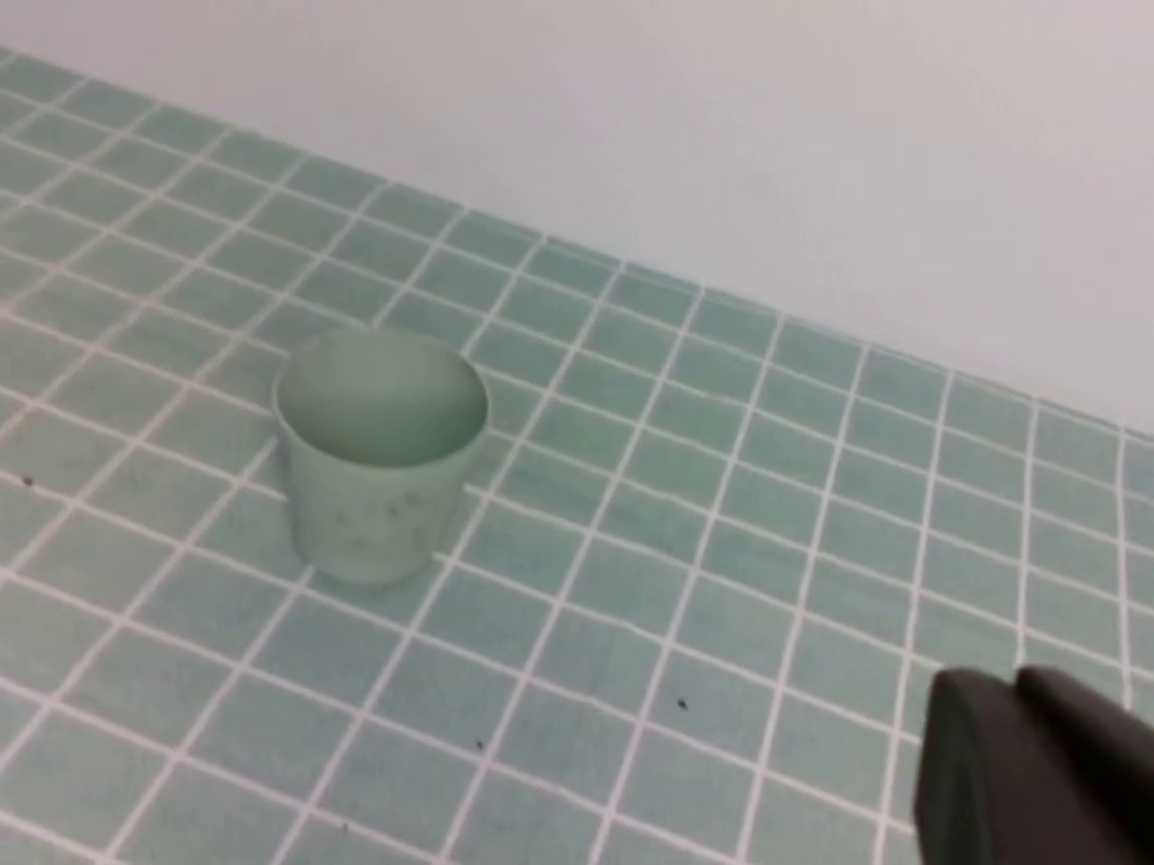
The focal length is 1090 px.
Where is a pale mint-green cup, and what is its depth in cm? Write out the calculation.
Position in the image: (383, 409)
Edges: (324, 572), (404, 333)
Apparent size = √((404 - 324)² + (572 - 333)²) = 252 px
True size ≈ 9.9 cm
Depth = focal length · true size / apparent size = 1090 · 9.9 / 252 = 42.8 cm
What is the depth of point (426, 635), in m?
0.429
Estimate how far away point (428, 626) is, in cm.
43.1
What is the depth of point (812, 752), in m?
0.427
